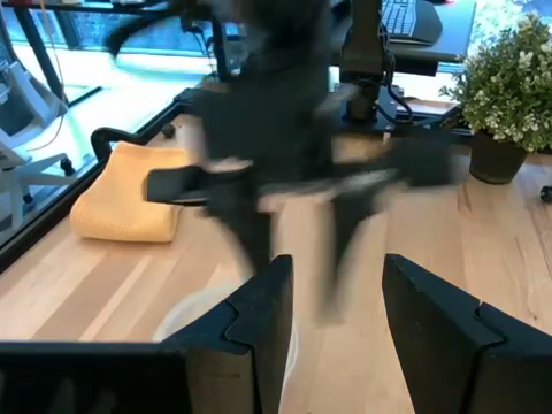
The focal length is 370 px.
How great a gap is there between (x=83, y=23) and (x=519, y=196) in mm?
4280

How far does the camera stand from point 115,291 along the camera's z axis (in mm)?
424

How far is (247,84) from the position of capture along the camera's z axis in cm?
18.0

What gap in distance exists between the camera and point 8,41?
63.39 inches

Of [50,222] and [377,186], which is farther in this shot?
[50,222]

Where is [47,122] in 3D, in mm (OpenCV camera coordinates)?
(-1034, -384, 1746)

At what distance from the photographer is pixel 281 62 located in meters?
0.197

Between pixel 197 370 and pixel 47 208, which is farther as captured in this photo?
pixel 47 208

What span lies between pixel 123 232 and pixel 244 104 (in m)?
0.349

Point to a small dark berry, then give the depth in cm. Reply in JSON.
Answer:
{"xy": [549, 192], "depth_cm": 49.7}

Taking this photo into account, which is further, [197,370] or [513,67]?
[513,67]

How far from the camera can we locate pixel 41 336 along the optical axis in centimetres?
38.4

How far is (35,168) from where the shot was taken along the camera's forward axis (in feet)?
6.619

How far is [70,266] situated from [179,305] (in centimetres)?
15.6

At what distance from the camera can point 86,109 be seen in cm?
290.8

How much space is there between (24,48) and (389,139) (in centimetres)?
286.3

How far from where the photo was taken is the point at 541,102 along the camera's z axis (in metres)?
0.427

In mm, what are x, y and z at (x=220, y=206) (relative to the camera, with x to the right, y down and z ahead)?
(-34, 0, 235)
